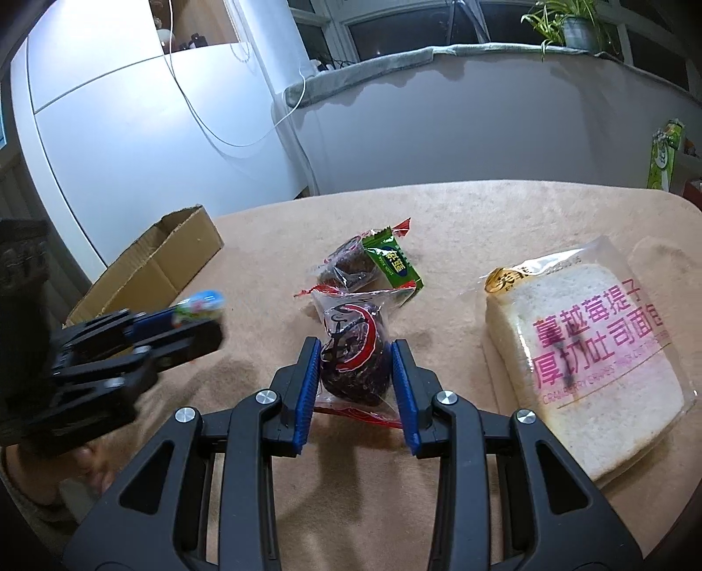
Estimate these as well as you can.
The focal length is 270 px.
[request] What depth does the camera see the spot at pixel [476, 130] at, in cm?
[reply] 55.5 cm
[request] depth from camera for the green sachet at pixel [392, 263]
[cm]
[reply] 17.5 cm
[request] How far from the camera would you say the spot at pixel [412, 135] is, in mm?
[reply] 625 mm
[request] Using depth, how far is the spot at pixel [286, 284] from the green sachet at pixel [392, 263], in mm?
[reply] 101 mm
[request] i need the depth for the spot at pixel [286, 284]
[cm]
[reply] 23.0 cm
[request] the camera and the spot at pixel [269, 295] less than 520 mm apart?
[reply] Yes
